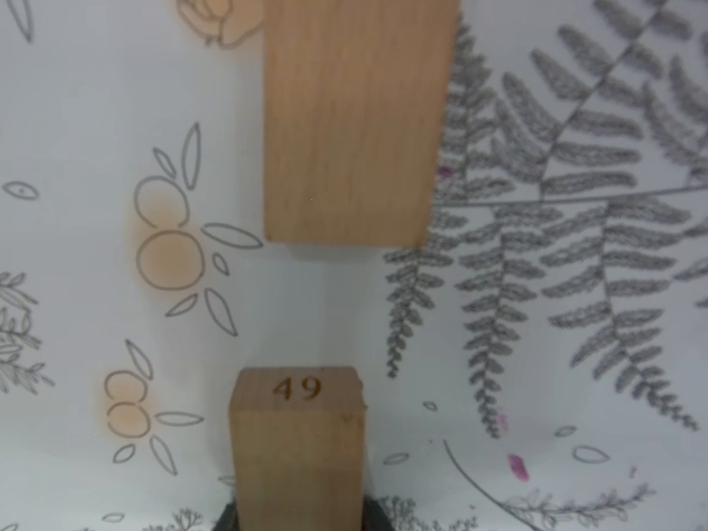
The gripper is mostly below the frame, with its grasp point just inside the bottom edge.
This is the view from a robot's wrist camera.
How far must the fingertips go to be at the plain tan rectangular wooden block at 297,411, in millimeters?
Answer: 40 millimeters
